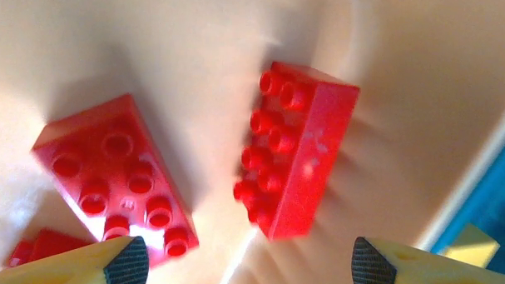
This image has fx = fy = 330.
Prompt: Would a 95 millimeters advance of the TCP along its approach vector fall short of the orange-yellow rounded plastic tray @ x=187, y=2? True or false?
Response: false

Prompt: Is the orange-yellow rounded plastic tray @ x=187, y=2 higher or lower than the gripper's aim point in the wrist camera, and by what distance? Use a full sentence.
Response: In the tool frame, the up-or-down offset from the tool line to the orange-yellow rounded plastic tray @ x=187, y=2 is 63 millimeters up.

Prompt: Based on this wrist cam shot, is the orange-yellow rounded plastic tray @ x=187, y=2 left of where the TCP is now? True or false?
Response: true

